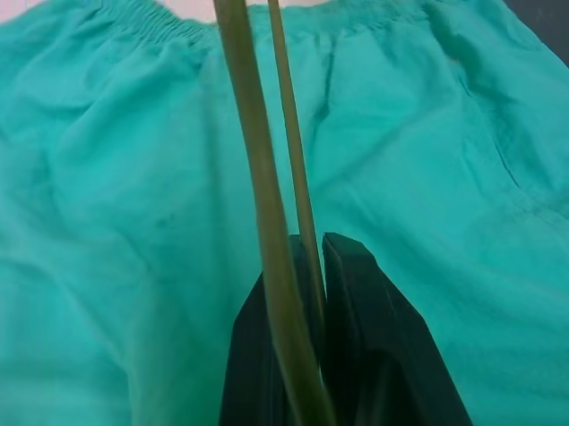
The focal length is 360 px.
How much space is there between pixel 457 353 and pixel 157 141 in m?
0.17

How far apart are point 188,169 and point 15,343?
0.10 meters

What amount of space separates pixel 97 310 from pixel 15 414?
0.04 meters

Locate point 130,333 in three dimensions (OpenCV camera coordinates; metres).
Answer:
(-0.061, 0.048, 0.140)

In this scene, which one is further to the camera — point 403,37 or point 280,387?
point 403,37

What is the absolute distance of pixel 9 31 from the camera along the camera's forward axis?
0.22 meters

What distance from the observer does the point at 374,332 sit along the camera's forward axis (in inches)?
2.43

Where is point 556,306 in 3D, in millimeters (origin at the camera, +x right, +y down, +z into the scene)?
(108, 37, 138)

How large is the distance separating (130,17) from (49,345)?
0.20m

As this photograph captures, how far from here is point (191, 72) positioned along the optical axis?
0.674 ft

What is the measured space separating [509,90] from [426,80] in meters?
0.04

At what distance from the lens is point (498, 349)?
0.441ft

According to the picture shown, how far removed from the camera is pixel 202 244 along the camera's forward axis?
16.0 cm

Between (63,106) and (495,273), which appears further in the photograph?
(63,106)

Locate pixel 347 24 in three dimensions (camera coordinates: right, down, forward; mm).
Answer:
(38, -113, 210)

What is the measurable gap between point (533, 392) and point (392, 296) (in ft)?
0.35

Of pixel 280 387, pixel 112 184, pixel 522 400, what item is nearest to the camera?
pixel 280 387

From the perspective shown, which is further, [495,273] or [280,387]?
[495,273]

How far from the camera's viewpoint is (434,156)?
0.17 metres

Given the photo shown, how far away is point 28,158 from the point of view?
0.618ft

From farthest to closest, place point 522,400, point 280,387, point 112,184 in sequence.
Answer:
point 112,184 → point 522,400 → point 280,387

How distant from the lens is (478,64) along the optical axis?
0.614 feet

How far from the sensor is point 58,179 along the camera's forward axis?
0.596ft
